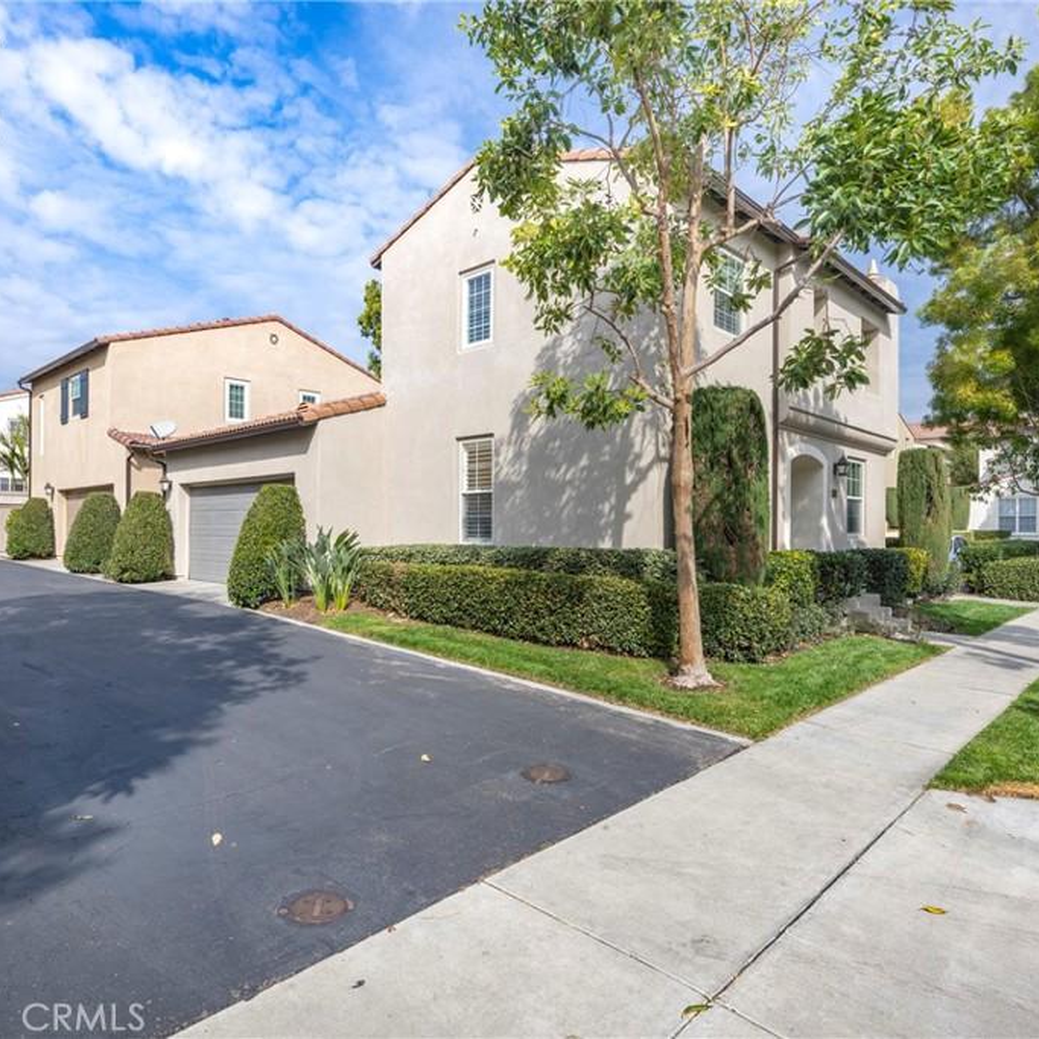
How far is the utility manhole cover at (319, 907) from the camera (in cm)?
313.7
